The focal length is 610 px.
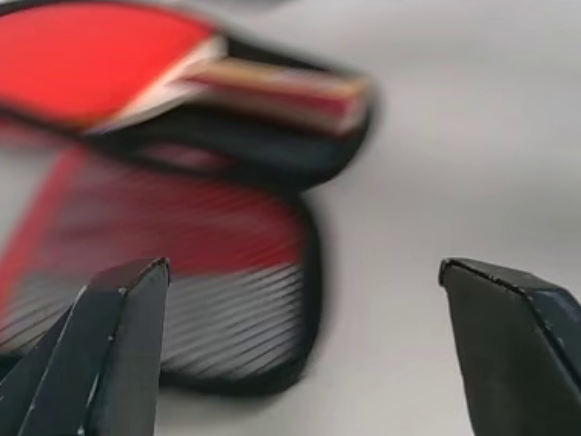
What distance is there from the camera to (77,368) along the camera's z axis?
65mm

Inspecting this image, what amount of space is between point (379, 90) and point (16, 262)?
216 millimetres

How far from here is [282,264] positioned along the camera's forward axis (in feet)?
0.764

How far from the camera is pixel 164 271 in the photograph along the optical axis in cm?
10.3

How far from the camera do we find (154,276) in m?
0.091

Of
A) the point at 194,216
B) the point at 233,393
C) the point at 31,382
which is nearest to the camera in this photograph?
the point at 31,382

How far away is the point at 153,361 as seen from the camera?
0.086 meters

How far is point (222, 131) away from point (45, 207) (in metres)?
0.091

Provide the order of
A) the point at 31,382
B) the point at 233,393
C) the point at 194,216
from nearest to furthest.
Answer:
the point at 31,382 < the point at 233,393 < the point at 194,216

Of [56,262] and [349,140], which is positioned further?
[349,140]

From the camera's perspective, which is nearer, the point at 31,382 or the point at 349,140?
the point at 31,382

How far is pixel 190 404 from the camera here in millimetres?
187

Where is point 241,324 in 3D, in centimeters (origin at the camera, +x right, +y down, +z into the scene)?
(-1.7, 3.7, 20.9)

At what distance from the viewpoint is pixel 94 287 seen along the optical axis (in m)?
0.078

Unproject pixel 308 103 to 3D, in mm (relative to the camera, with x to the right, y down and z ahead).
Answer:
(9, -55, 297)

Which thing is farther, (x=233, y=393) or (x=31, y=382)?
(x=233, y=393)

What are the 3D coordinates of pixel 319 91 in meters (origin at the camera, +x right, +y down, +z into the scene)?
(0.014, -0.061, 0.296)

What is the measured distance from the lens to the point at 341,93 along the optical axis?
29.3 cm

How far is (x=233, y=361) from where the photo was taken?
0.196 meters

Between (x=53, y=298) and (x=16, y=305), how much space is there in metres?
0.012

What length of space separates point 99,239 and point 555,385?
0.194m

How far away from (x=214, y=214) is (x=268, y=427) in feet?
0.314

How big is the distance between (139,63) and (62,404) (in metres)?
0.295
